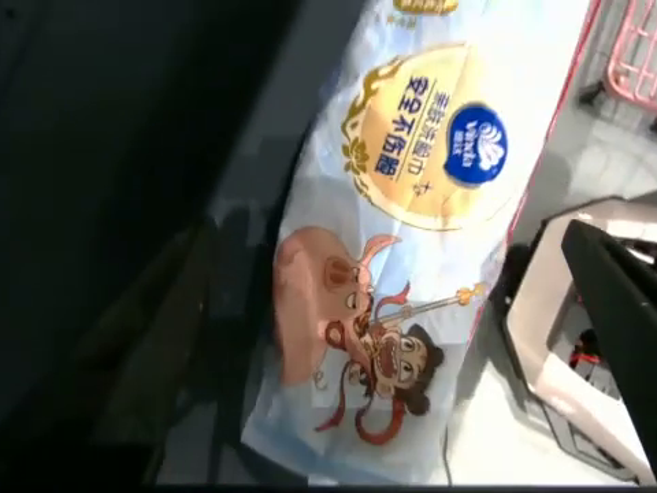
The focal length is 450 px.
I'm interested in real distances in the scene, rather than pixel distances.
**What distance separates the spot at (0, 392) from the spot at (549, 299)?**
896 millimetres

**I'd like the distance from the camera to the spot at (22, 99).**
289 millimetres

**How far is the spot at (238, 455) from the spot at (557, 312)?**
828 millimetres

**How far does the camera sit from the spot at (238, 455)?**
239 millimetres

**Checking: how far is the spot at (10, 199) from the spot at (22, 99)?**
62 millimetres

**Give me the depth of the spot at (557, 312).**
884 millimetres

